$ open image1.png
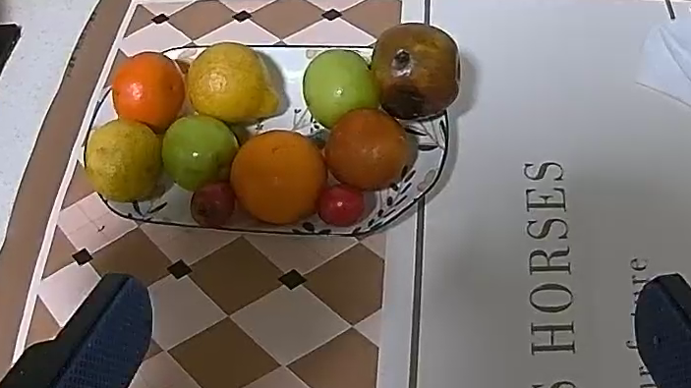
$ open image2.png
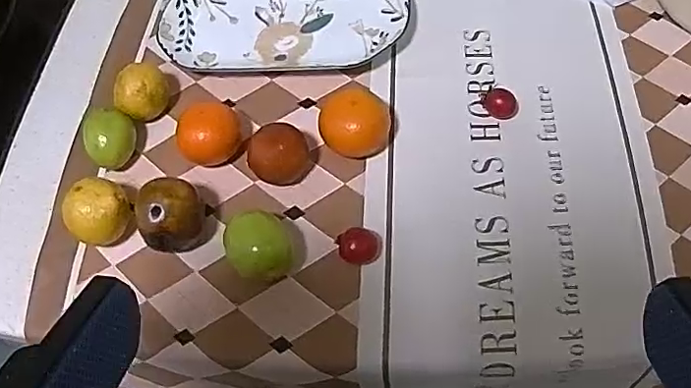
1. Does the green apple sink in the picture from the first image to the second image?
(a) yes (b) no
(a) yes
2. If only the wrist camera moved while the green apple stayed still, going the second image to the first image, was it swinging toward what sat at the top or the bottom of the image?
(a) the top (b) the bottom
(b) the bottom
